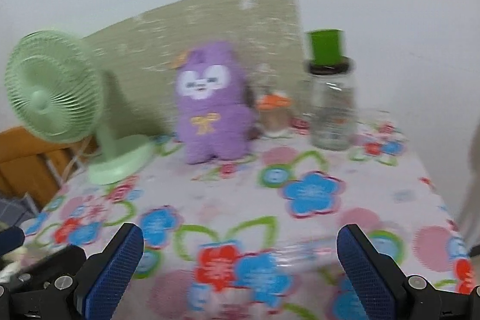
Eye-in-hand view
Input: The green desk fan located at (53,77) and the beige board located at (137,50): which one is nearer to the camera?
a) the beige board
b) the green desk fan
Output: b) the green desk fan
